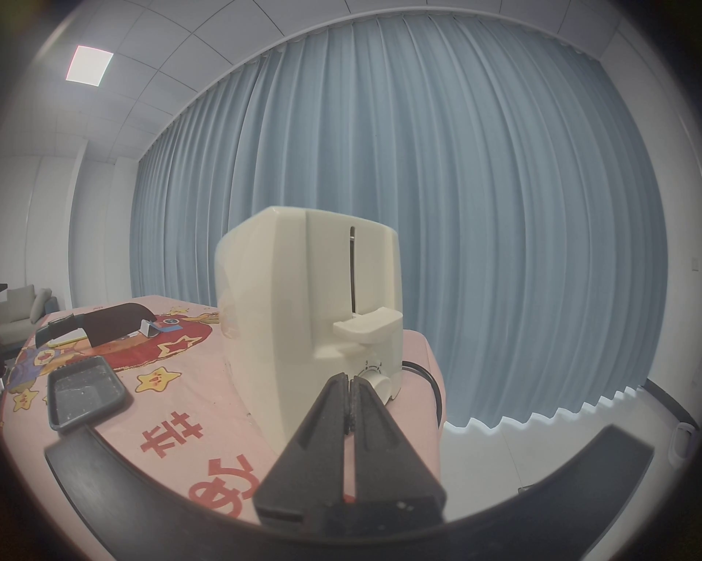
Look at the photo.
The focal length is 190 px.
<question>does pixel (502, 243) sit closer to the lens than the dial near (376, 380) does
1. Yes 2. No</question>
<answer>2</answer>
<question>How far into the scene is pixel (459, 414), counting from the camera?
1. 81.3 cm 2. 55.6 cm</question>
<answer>1</answer>
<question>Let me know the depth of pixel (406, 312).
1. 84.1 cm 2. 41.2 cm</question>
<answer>1</answer>
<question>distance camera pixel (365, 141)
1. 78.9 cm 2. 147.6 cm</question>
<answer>1</answer>
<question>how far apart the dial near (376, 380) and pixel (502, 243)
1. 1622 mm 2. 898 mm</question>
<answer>2</answer>
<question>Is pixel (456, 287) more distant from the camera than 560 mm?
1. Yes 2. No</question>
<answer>1</answer>
